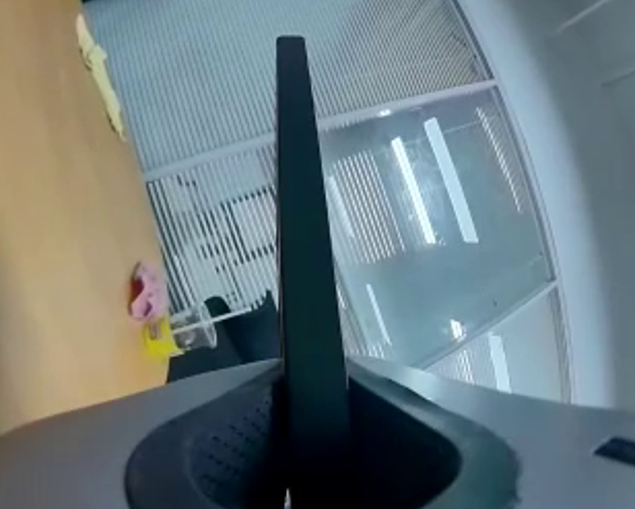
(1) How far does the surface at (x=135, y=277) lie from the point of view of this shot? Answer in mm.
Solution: 591 millimetres from the camera.
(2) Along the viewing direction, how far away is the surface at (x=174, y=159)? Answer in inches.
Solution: Somewhere near 37.9 inches.
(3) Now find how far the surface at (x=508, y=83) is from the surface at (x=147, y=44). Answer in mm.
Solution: They're about 1675 millimetres apart.
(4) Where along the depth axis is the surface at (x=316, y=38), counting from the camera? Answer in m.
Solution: 1.059 metres.
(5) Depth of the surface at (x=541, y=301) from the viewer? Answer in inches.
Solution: 56.4 inches, roughly.
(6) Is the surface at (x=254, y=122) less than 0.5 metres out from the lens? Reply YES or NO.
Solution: NO
